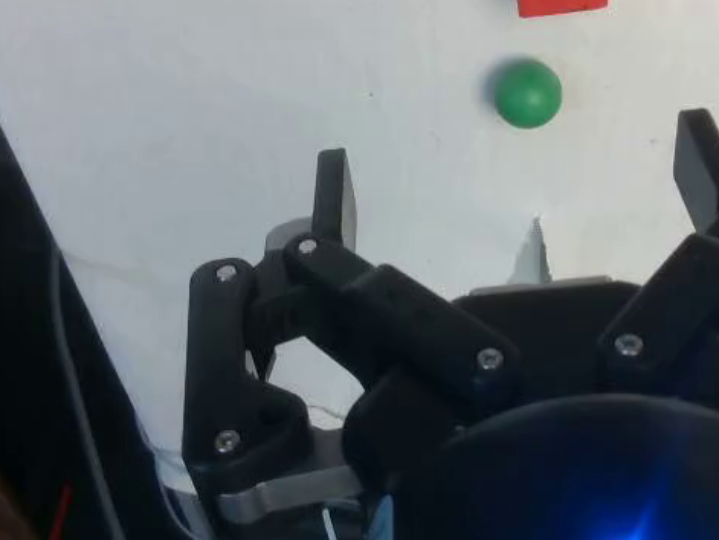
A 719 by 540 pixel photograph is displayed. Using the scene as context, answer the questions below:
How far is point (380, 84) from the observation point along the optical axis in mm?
618

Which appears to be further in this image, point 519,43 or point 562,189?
point 562,189

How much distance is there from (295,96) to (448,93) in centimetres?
10.3

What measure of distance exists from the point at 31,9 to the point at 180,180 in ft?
0.502

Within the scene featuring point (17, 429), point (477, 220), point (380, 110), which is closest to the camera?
point (380, 110)

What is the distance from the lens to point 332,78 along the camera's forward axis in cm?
61.7

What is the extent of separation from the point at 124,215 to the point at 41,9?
172mm

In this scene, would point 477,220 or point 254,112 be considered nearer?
point 254,112

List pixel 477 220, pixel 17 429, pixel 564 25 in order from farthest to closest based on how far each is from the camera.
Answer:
pixel 17 429, pixel 477 220, pixel 564 25

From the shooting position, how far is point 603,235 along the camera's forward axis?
70.4 centimetres

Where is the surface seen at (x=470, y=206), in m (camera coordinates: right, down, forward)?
(0.083, -0.047, 0.689)

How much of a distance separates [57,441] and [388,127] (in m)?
0.789

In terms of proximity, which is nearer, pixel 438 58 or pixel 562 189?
pixel 438 58

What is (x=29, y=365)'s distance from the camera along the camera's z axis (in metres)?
1.287

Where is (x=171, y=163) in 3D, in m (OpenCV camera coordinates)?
(-0.135, -0.076, 0.675)

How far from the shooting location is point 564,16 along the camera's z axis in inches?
22.70

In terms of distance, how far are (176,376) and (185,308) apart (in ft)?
0.301

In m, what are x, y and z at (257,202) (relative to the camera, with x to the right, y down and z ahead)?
(-0.076, -0.051, 0.697)

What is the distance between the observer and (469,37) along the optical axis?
590 millimetres

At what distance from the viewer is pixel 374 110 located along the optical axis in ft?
2.077

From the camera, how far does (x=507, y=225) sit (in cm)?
70.1

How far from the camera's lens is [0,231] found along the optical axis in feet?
4.908

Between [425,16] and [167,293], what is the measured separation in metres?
0.329
